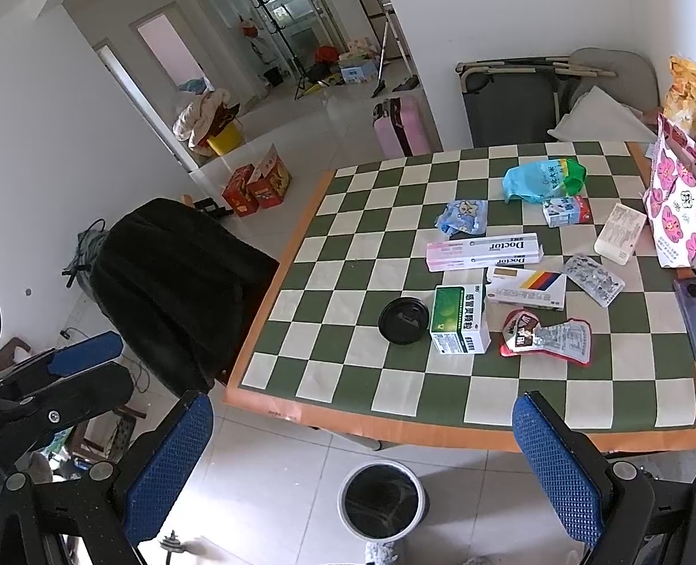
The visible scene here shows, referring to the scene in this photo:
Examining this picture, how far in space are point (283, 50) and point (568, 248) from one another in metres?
4.315

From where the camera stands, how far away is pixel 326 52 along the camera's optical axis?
11.818 feet

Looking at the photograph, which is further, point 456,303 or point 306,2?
point 306,2

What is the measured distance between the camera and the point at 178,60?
136.14 inches

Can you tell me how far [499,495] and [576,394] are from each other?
728 mm

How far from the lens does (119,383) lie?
114 millimetres

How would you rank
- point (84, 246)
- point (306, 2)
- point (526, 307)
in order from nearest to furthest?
point (526, 307)
point (84, 246)
point (306, 2)

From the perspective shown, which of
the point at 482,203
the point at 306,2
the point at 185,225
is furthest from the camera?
the point at 306,2

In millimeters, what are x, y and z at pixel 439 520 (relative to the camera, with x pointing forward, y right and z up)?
(930, 284, -757)

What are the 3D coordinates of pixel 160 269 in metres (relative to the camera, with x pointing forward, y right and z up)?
(1.069, -0.621, 0.045)

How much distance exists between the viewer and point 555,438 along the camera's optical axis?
3.19 inches

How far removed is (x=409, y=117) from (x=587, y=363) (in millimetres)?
1432

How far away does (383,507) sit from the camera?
0.946 m

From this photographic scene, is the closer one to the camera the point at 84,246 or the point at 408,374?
the point at 408,374

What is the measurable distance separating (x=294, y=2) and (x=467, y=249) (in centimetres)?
429.9

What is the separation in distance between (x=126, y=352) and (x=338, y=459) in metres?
1.738

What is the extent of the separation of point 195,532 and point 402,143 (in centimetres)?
207.2

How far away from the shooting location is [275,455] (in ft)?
4.295

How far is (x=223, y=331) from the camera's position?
1.148m

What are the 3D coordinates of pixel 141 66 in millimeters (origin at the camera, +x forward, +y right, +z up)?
(2828, -2230, 2314)

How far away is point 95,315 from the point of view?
1858 mm

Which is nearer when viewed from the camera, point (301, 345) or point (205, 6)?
point (301, 345)

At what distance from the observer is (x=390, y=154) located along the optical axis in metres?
1.710
